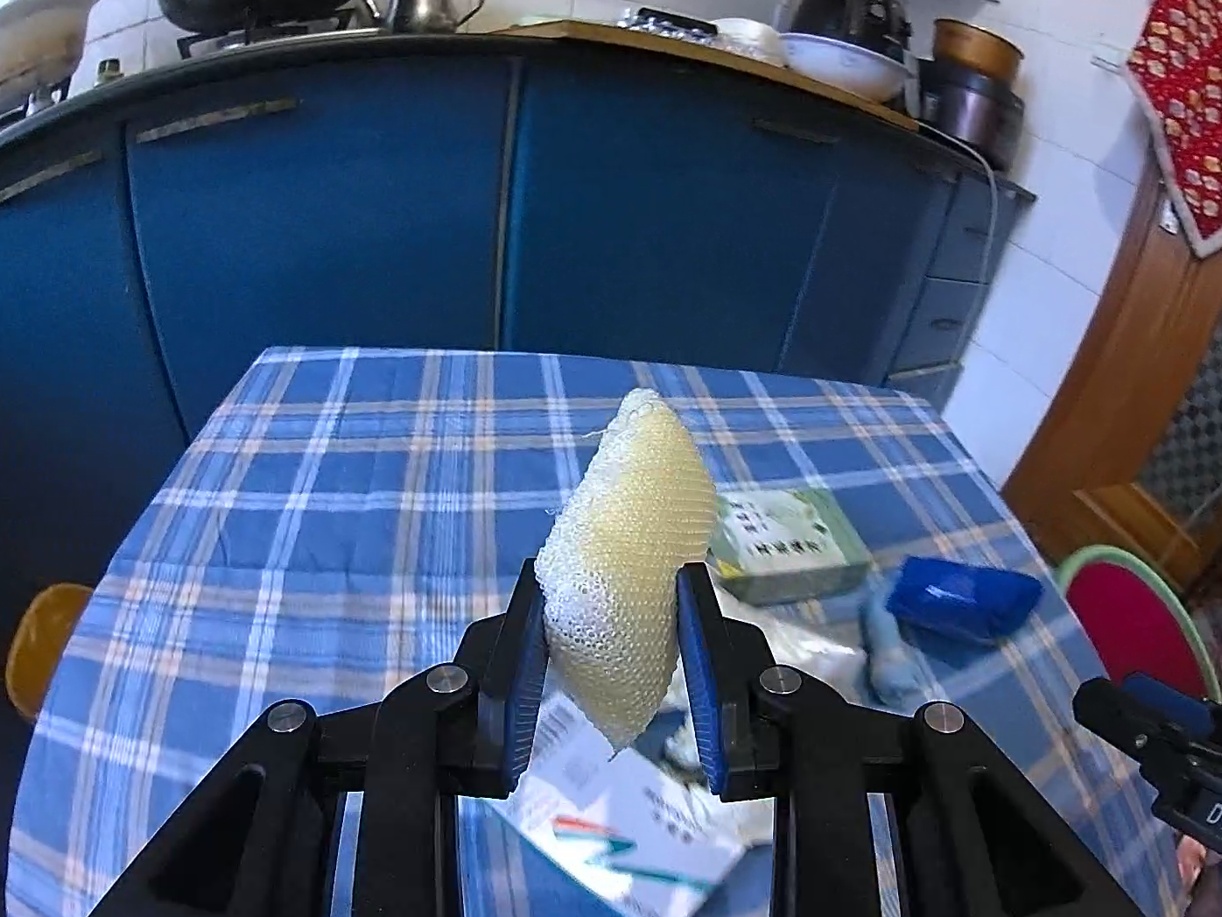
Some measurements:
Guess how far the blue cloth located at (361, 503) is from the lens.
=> 0.260 meters.
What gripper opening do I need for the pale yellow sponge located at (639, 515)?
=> 0.028 meters.
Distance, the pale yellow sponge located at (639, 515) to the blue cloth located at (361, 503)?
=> 0.201 meters.
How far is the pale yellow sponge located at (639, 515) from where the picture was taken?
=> 0.117 meters.
